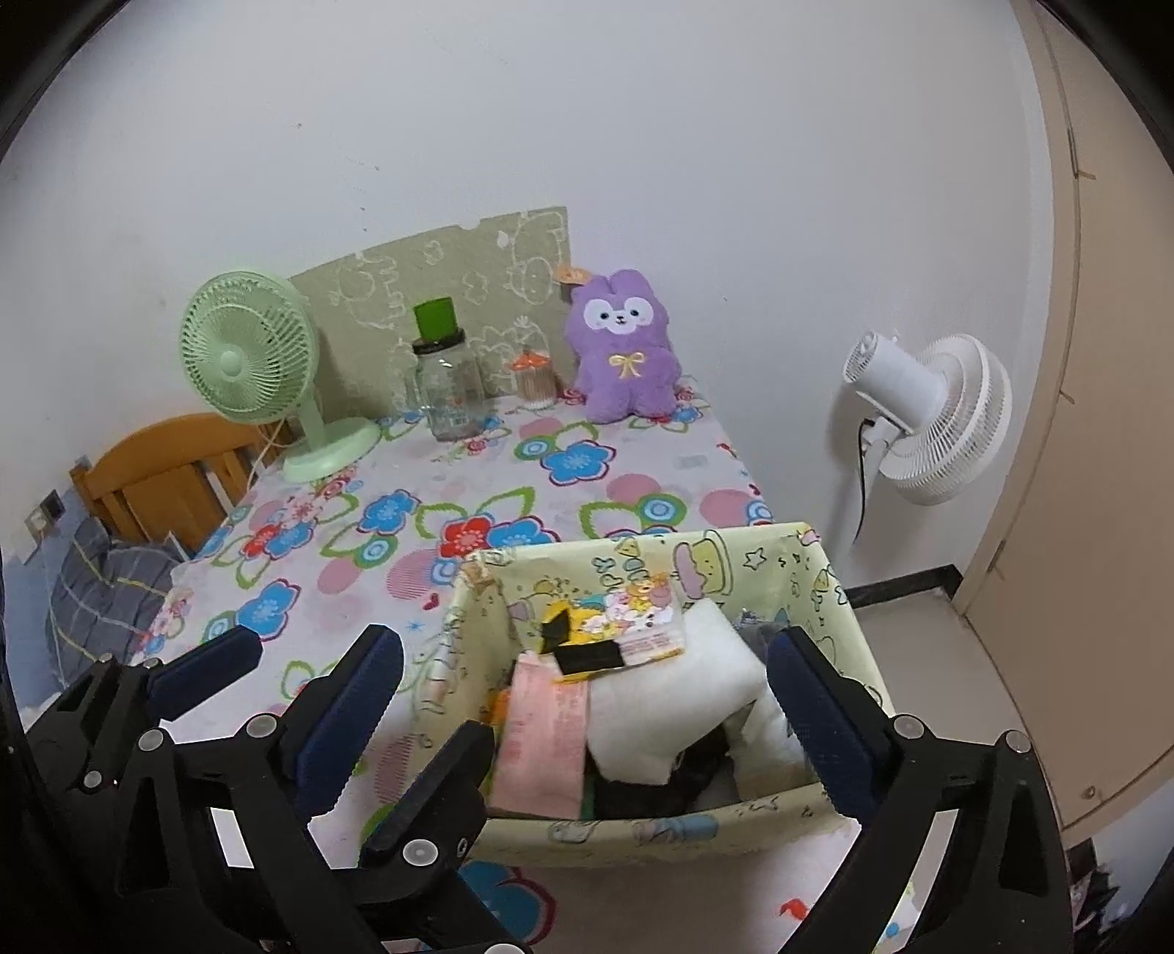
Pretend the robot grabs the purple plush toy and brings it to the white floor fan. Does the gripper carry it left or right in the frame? right
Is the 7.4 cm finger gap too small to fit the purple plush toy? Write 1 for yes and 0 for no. 1
